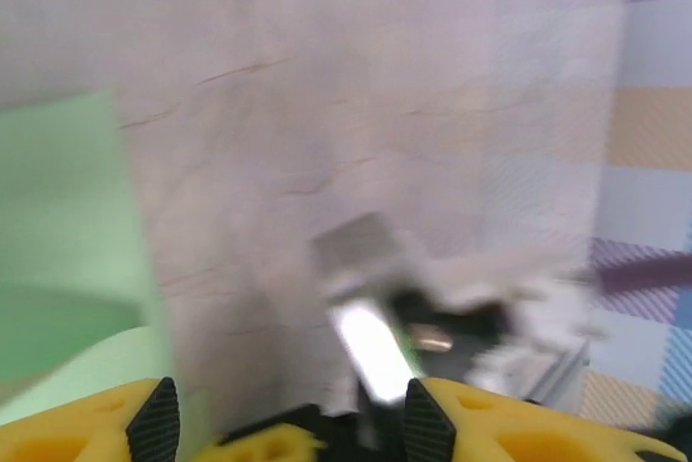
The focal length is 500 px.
Q: Please say if the paper located at [4, 241] is on the left or right of the tool. Format: JSON
A: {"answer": "left"}
Q: Before grasping, in my camera's picture, do I need to go up or down to point straight at the paper located at [4, 241]? Format: JSON
A: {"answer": "up"}
Q: How far forward along the approach axis does the paper located at [4, 241] sit relative to the gripper's fingertips? (in cm) Round it. Format: JSON
A: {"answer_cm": 3}
